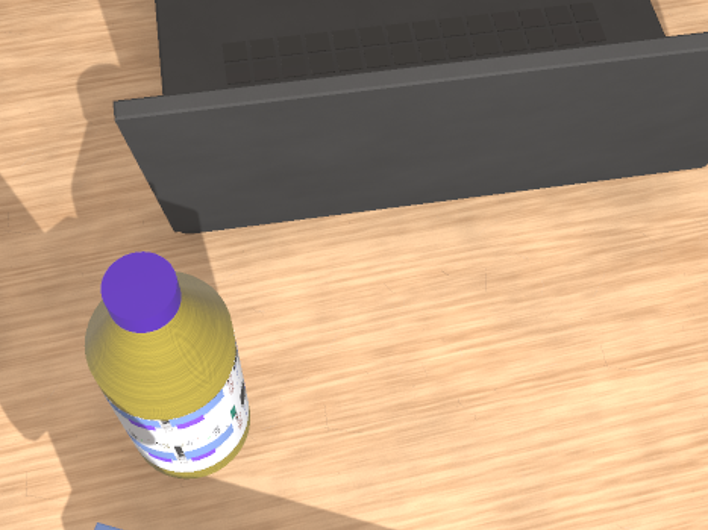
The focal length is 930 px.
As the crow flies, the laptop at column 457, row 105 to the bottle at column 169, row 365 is 166 mm.
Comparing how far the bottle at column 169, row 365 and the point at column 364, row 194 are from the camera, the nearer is the bottle at column 169, row 365.
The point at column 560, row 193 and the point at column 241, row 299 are 214 mm apart.
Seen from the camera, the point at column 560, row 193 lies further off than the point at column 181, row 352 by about 209 mm.
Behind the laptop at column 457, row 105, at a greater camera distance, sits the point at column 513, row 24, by 241 mm.
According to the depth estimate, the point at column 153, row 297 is 363 mm from the camera.
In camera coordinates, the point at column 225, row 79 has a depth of 614 mm.
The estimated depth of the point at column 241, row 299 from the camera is 555 mm.
